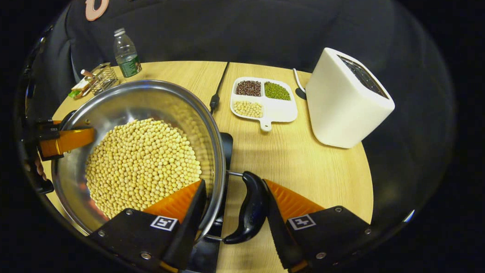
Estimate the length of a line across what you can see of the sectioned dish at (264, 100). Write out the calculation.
Real span ≈ 16.0 cm
Edge pixels: (229, 101), (297, 108)
Span in the image = √((297 - 229)² + (108 - 101)²) = 68 px
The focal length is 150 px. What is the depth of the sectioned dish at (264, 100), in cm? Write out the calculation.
Distance from the camera = focal length × real span / span in the image = 150 × 16.0 / 68 = 35.3 cm
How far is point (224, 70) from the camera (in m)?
0.45
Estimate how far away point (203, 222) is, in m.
0.08
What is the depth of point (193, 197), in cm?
10.2
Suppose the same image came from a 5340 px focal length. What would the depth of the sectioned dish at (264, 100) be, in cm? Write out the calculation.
Distance from the camera = focal length × real span / span in the image = 5340 × 16.0 / 68 = 1256.5 cm
